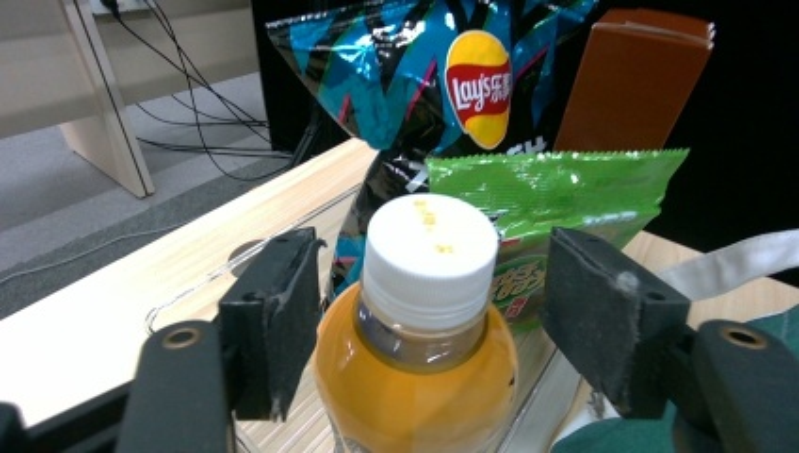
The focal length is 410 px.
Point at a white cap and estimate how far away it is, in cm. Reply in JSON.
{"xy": [430, 234], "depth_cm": 9.0}
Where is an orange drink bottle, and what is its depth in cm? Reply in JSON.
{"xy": [415, 363], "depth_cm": 9.5}
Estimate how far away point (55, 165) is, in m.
1.595
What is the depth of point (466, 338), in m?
0.095
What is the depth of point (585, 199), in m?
0.168
